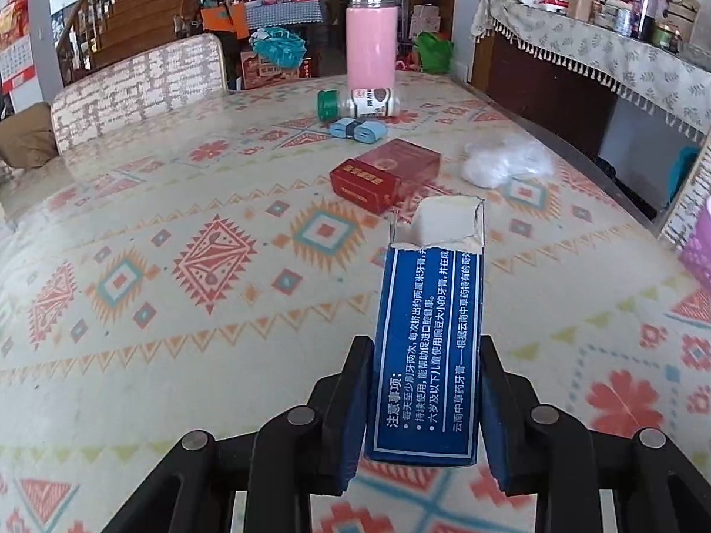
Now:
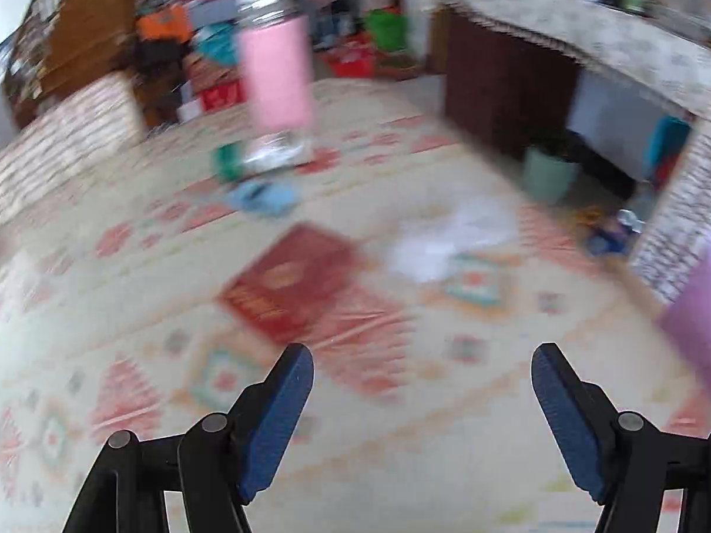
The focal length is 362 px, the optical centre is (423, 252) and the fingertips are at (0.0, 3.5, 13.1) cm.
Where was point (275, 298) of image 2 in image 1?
[381, 174]
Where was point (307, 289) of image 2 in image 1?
[404, 174]
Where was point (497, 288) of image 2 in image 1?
[541, 199]
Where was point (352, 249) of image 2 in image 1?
[439, 158]
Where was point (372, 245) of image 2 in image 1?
[447, 166]
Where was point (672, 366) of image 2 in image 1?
[678, 268]
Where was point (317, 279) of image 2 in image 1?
[412, 170]
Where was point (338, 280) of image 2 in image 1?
[427, 174]
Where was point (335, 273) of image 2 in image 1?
[425, 169]
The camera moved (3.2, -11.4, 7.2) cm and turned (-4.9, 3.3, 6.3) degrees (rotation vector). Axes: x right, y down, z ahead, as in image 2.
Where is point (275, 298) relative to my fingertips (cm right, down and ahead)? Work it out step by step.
Match in image 1: (381, 174)
Lens distortion: small
With the camera's turn undone = (381, 174) rotated by (4.9, -3.3, -6.3) degrees = (348, 147)
Shift in y = 147 - 298 = -151 px
Pixels from centre = 147 - 252 = -105 px
Depth = (focal length * move down - pixels from centre * move ahead) / shift = (362 * (-11.4) - (-105) * 7.2) / (-151) = (-4126.8 - (-756)) / (-151) = -3370.8 / (-151) = 22.3 cm
Right of the camera ≈ -9.7 cm
Down from the camera ≈ 3.0 cm
From the fingertips = (right, down, depth) - fingertips = (-9.7, 3.0, 22.3) - (0.0, 3.5, 13.1) = (-9.7, -0.5, 9.2) cm
Between the fingers? no
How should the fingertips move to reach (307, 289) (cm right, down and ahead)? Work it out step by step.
Match in image 1: (404, 174)
Lens distortion: small
With the camera's turn undone = (404, 174) rotated by (4.9, -3.3, -6.3) degrees = (372, 144)
Shift in y = 144 - 289 = -145 px
Pixels from centre = 144 - 252 = -108 px
Depth = (focal length * move down - pixels from centre * move ahead) / shift = (362 * (-11.4) - (-108) * 7.2) / (-145) = (-4126.8 - (-777.6)) / (-145) = -3349.2 / (-145) = 23.1 cm
Right of the camera ≈ -7.7 cm
Down from the camera ≈ 2.5 cm
From the fingertips = (right, down, depth) - fingertips = (-7.7, 2.5, 23.1) - (0.0, 3.5, 13.1) = (-7.7, -1.0, 10.0) cm
Between the fingers? no
